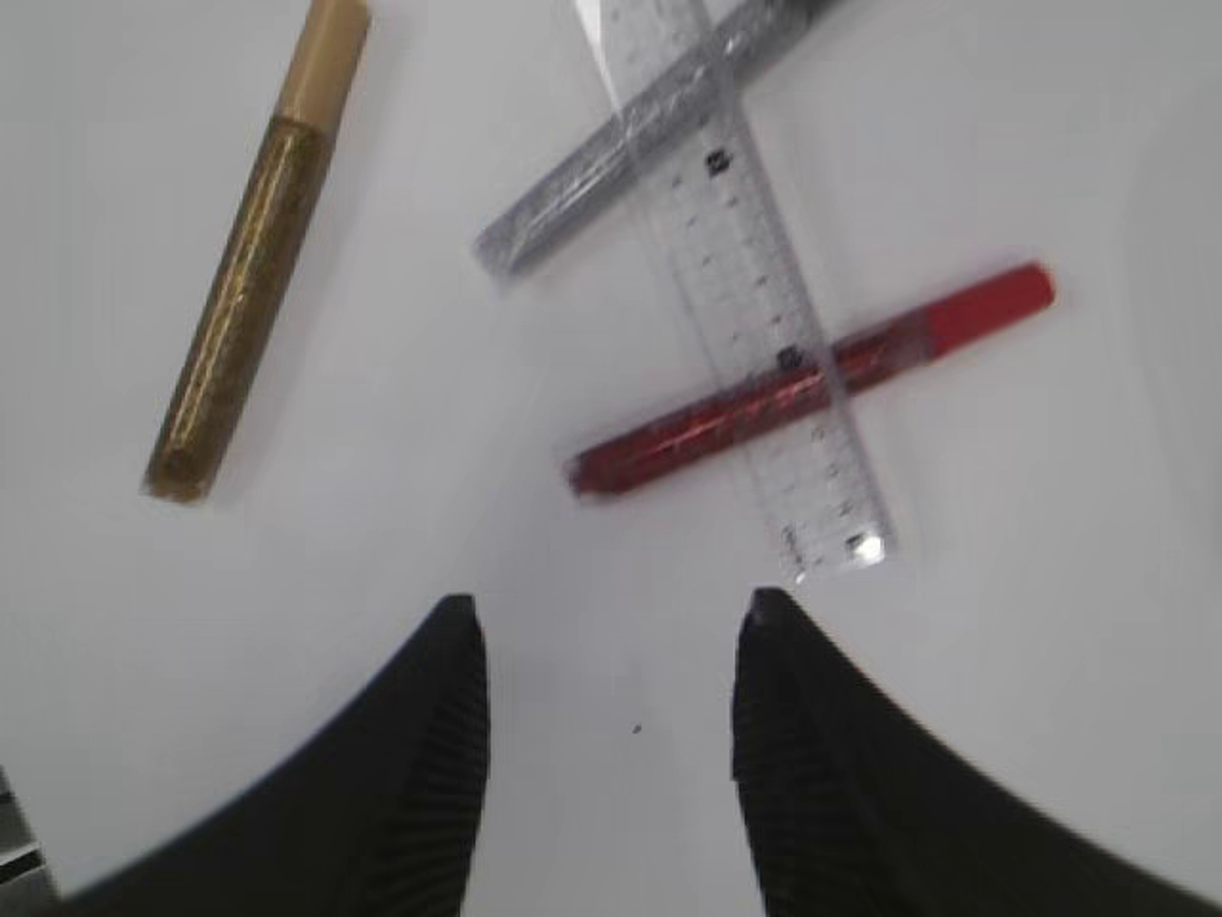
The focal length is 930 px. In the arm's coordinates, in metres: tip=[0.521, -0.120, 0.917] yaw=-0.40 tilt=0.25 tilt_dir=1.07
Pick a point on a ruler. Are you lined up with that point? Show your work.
Ruler: pixel (718, 230)
Where the gripper would land: (584, 433)
Gap right in the image ≈ 0.033 m
Gap up in the image ≈ 0.052 m
Image right, in the arm's axes = (cos(yaw), sin(yaw)) = (cos(-0.40), sin(-0.40)) = (0.921, -0.389)
Image up, in the arm's axes = (-sin(yaw), cos(yaw)) = (0.389, 0.921)
Move = gap right · image right + gap up · image up = 0.033 · (0.921, -0.389) + 0.052 · (0.389, 0.921) = (0.051, 0.035) m
New position = tip + move = (0.521, -0.120) + (0.051, 0.035) = (0.572, -0.085) m
Length of the move = √(0.051² + 0.035²) = 0.062 m
Lined up (within 0.02 m)? 0.062 ≥ 0.02, so no
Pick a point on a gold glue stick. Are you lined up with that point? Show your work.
Gold glue stick: pixel (298, 142)
Where the gripper would land: (584, 433)
Gap right in the image ≈ -0.068 m
Gap up in the image ≈ 0.072 m
Image right, in the arm's axes = (cos(yaw), sin(yaw)) = (cos(-0.40), sin(-0.40)) = (0.921, -0.389)
Image up, in the arm's axes = (-sin(yaw), cos(yaw)) = (0.389, 0.921)
Move = gap right · image right + gap up · image up = -0.068 · (0.921, -0.389) + 0.072 · (0.389, 0.921) = (-0.035, 0.093) m
New position = tip + move = (0.521, -0.120) + (-0.035, 0.093) = (0.486, -0.027) m
Length of the move = √((-0.035)² + 0.093²) = 0.099 m
Lined up (within 0.02 m)? 0.099 ≥ 0.02, so no
